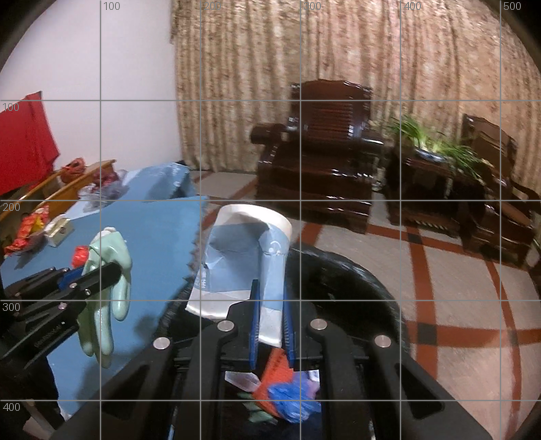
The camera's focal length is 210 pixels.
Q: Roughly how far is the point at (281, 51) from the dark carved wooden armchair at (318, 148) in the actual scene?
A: 1.07m
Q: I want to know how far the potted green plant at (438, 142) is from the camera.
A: 1.04m
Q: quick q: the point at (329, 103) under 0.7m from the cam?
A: nope
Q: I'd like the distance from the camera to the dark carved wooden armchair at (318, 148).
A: 1.66m
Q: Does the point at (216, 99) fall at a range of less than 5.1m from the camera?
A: yep
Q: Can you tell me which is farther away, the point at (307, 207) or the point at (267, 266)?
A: the point at (307, 207)
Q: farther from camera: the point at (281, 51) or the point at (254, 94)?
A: the point at (254, 94)
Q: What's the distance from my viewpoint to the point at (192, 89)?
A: 2.07m
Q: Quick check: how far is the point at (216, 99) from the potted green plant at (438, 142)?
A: 2.19m
